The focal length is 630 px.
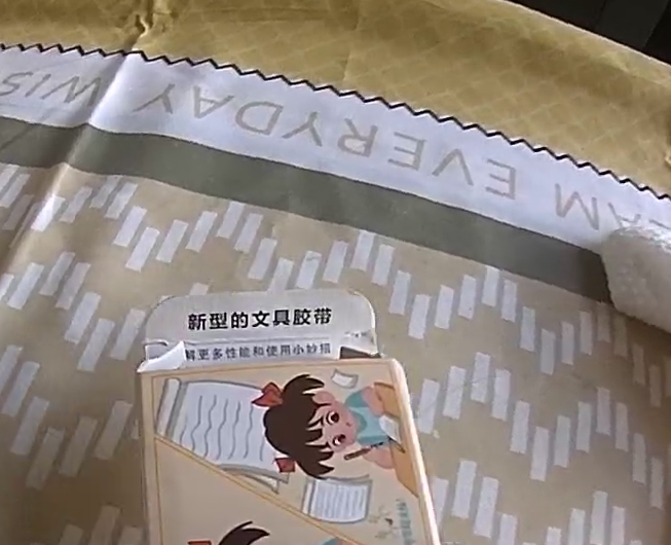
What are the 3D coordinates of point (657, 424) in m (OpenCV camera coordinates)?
(0.104, 0.044, 0.180)

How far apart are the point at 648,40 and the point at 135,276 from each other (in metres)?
1.541

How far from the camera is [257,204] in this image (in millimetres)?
204

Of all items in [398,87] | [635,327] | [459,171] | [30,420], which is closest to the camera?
[30,420]

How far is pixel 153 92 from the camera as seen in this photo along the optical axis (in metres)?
0.232

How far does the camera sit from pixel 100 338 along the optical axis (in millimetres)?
165

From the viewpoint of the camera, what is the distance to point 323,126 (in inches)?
9.18

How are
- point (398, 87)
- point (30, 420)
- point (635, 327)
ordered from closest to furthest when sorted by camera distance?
point (30, 420), point (635, 327), point (398, 87)

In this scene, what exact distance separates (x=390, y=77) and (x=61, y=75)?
0.443 ft

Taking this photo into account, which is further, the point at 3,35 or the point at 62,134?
the point at 3,35

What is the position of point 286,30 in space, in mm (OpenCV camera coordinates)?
(-20, -107, 262)

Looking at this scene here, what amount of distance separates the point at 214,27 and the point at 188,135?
0.073 metres

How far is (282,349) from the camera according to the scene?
0.137m

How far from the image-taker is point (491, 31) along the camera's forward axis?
0.878 ft

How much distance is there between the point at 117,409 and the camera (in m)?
0.153

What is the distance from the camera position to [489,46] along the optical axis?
267mm

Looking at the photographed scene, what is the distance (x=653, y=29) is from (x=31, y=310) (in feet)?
5.128

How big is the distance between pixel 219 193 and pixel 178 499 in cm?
11.6

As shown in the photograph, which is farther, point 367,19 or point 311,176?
point 367,19

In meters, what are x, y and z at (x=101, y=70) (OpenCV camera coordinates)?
(-0.093, -0.087, 0.240)

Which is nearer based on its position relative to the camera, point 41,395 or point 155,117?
point 41,395

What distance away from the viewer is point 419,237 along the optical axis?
0.207 m

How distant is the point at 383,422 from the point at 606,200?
0.539 ft
